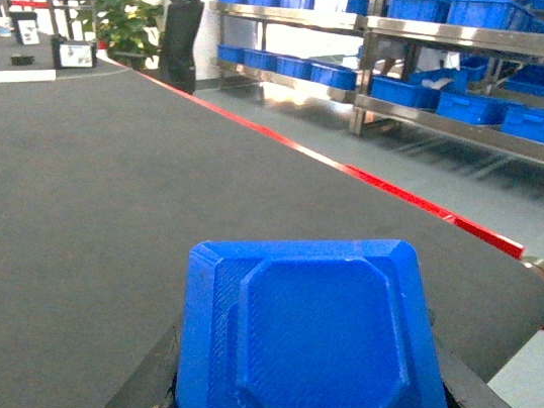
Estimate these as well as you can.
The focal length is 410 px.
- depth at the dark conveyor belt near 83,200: 0.60 m
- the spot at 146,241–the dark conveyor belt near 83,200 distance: 0.16 m
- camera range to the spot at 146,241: 0.51 m
